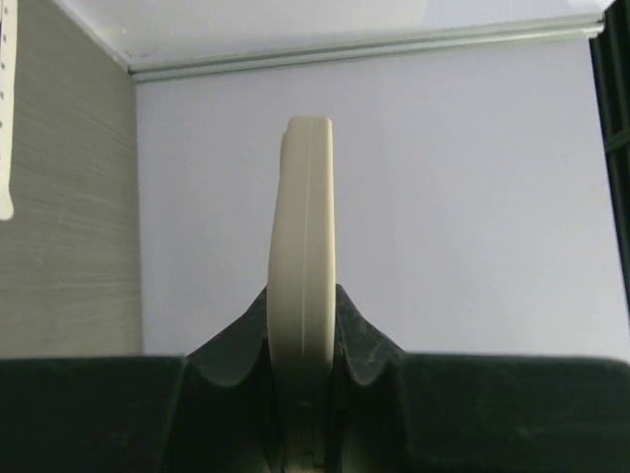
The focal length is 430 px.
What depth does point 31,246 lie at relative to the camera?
52.6 centimetres

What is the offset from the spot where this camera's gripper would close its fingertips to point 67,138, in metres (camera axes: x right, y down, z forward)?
(-0.363, -0.164, 0.472)

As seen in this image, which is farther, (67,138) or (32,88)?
(67,138)

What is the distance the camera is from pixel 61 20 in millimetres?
629

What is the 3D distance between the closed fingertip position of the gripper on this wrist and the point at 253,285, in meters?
0.703

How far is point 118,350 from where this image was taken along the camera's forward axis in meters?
0.713

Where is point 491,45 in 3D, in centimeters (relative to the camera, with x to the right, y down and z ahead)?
(35.7, -38.5, 85.8)

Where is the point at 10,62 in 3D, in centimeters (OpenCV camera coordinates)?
(-37.8, -21.5, 51.7)

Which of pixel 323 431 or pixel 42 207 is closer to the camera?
pixel 323 431

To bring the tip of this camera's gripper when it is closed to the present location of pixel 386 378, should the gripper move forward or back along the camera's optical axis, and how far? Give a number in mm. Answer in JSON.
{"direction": "back", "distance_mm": 109}

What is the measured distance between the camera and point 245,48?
0.848m

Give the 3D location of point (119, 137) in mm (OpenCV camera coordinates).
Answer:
(-363, -183, 780)

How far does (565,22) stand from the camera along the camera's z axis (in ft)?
2.739

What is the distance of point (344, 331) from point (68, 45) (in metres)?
0.738

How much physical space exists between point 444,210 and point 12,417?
0.851 m

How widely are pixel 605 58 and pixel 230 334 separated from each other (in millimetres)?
3180

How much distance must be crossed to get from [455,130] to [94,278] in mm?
709

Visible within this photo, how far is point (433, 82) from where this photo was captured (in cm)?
85.7

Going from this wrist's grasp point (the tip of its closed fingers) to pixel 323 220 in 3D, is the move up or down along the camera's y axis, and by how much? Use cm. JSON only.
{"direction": "up", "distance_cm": 2.2}

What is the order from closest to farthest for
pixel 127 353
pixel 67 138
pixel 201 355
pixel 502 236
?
1. pixel 201 355
2. pixel 67 138
3. pixel 127 353
4. pixel 502 236

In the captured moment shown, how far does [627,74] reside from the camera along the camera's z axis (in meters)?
2.382

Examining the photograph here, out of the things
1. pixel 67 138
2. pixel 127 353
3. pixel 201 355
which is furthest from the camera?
pixel 127 353

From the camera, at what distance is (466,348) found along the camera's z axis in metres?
0.810

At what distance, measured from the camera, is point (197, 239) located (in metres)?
0.850

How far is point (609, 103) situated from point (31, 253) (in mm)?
3003

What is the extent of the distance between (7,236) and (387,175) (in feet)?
2.061
